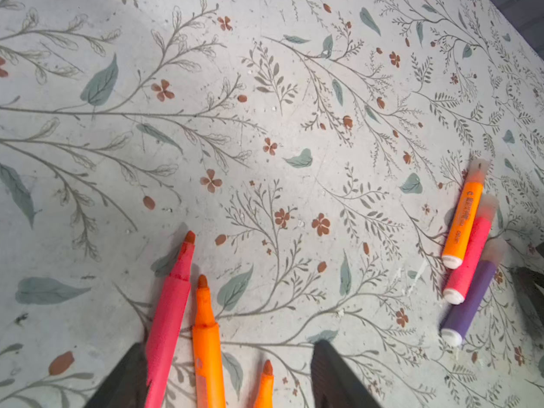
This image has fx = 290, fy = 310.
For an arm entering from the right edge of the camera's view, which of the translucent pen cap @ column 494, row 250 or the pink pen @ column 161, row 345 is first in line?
the translucent pen cap

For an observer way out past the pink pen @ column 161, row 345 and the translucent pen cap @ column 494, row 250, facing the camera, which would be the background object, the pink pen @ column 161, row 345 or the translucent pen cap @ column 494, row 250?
the pink pen

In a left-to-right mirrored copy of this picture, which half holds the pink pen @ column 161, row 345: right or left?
right

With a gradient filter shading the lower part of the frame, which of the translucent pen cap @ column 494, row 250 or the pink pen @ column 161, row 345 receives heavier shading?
the pink pen

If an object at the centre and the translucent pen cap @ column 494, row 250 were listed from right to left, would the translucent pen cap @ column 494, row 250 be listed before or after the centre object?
before

